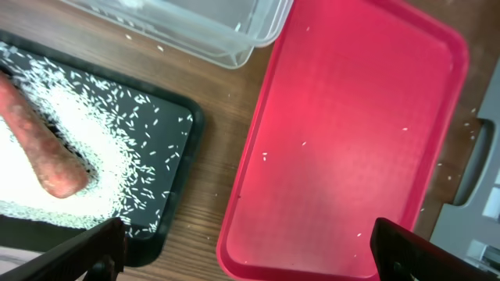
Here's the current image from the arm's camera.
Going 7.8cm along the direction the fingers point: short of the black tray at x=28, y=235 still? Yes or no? yes
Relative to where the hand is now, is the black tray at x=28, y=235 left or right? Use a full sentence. In this image, the black tray at x=28, y=235 sits on the gripper's left.
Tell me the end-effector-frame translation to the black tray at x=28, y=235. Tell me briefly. Move the gripper 22.3cm to the left, 12.4cm down and 11.4cm forward.
